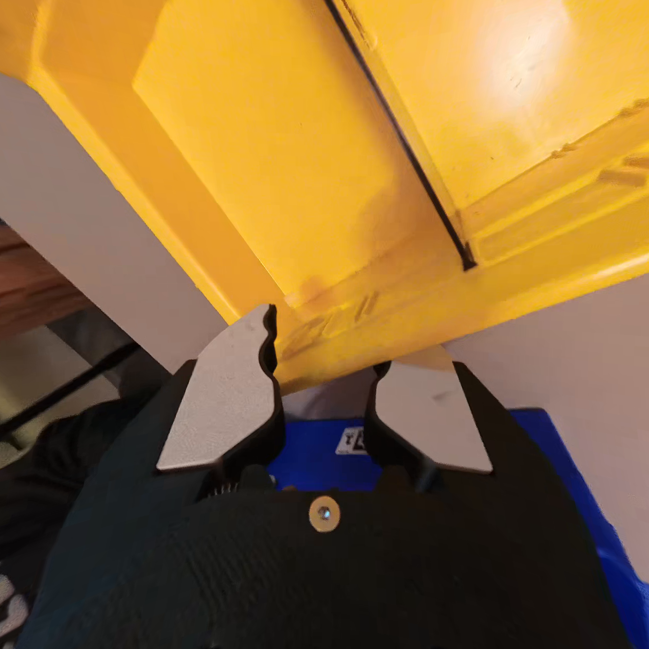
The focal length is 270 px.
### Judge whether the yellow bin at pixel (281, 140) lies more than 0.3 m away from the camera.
No.

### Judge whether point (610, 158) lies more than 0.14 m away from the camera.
No.

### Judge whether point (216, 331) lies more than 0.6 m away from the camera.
No.

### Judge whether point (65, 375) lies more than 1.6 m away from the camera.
Yes.

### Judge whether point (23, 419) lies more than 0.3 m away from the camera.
Yes.

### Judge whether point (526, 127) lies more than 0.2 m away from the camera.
No.

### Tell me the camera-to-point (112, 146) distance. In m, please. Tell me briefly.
It's about 0.157 m away.

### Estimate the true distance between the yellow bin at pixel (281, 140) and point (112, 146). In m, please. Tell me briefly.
Looks like 0.097 m.

